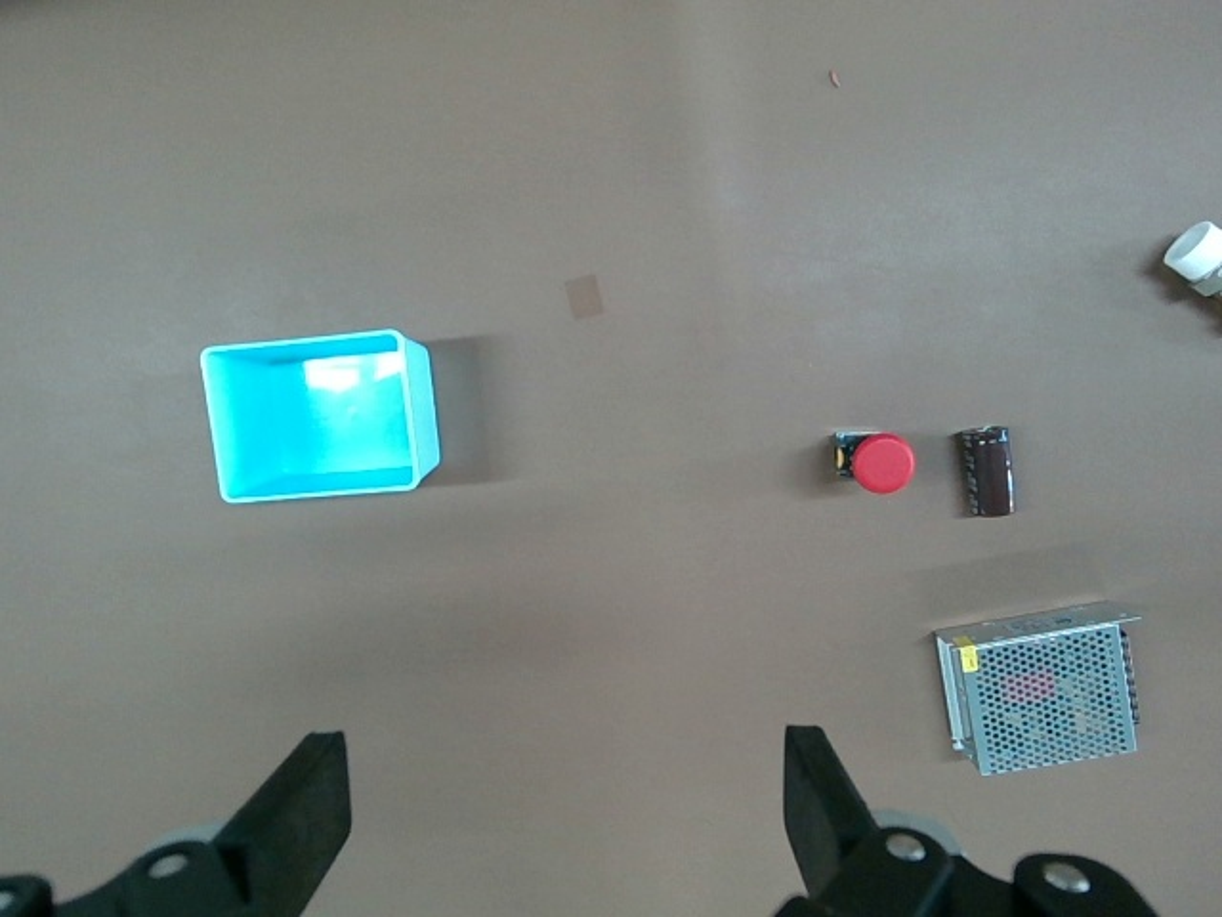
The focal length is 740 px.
Work out how far the white-capped fitting is from the camera's viewpoint. Roughly is fine. Don't use digits. Nineteen inches.
Estimate the distance from the camera to the dark cylinder. Roughly is fine. Don't use digits. Twenty-one inches.
